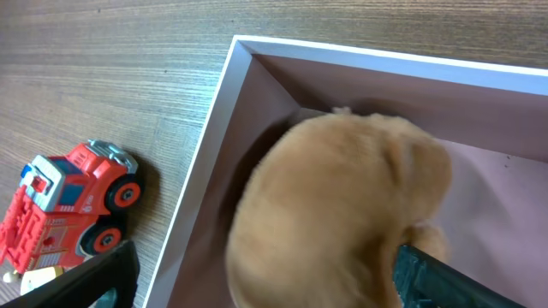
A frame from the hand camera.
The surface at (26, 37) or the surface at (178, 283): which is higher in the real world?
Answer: surface at (178, 283)
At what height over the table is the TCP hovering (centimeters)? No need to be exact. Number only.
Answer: 9
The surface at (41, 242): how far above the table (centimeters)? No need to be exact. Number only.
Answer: 6
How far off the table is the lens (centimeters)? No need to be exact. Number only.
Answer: 18
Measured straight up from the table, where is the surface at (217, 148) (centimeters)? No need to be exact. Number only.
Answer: 8
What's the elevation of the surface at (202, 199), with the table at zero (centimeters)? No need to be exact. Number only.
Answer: 8
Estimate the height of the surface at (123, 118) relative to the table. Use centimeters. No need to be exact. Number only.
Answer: 0
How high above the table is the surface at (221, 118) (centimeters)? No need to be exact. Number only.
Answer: 9
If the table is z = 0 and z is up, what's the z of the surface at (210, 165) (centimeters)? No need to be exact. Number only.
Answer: 8
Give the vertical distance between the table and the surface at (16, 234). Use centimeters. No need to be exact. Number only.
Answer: 6
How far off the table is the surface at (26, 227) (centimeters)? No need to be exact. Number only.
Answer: 6
